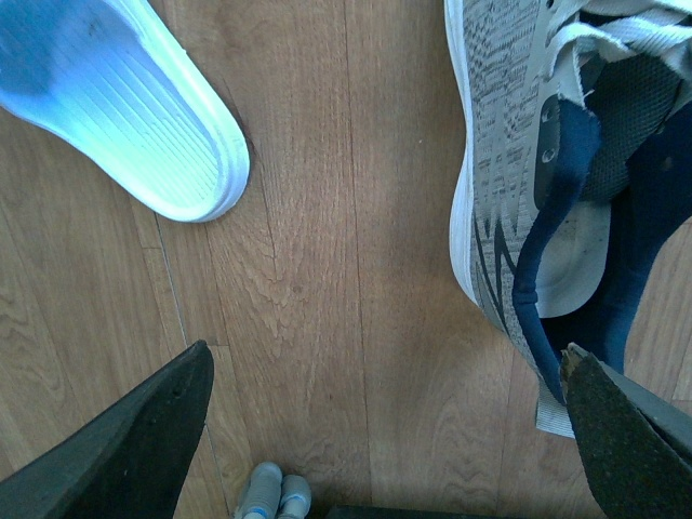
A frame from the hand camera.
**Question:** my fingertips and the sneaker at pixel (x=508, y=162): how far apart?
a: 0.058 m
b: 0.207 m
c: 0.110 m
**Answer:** c

